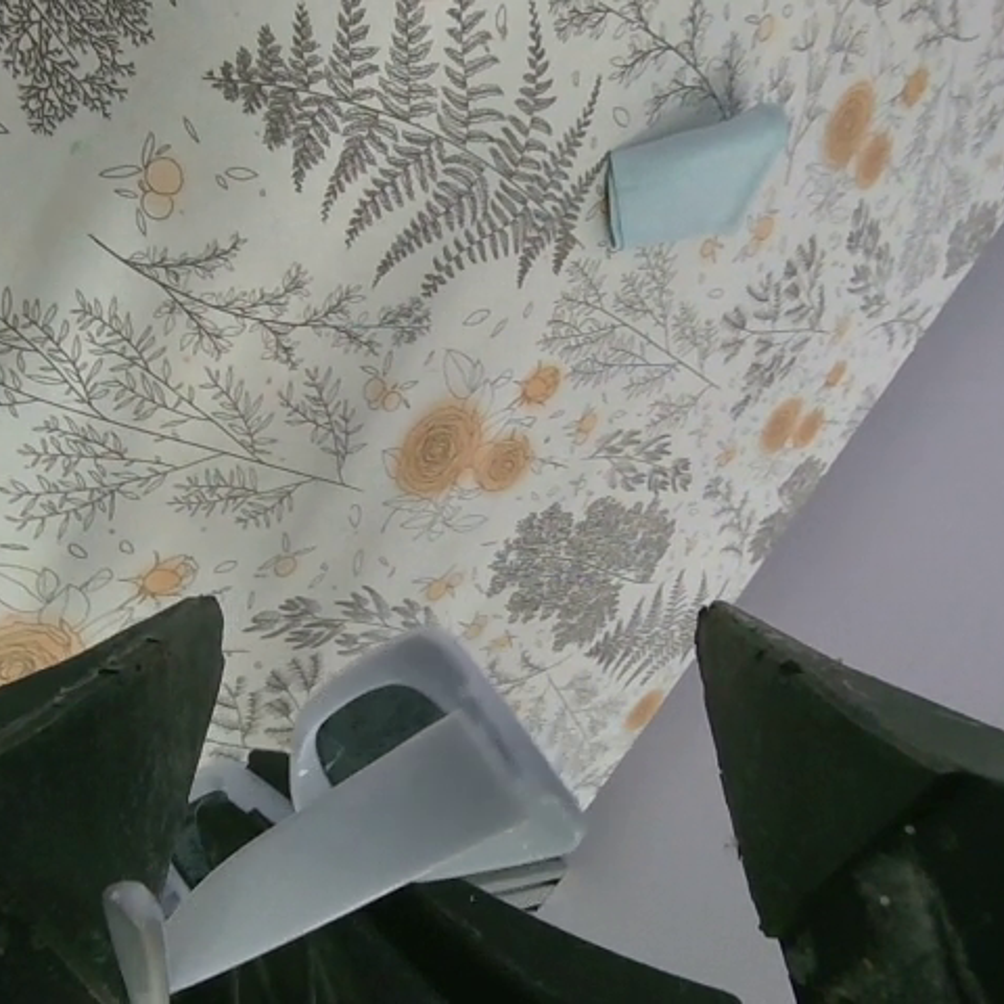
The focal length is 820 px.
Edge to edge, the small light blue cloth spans 7 centimetres.
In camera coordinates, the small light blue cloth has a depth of 32 centimetres.
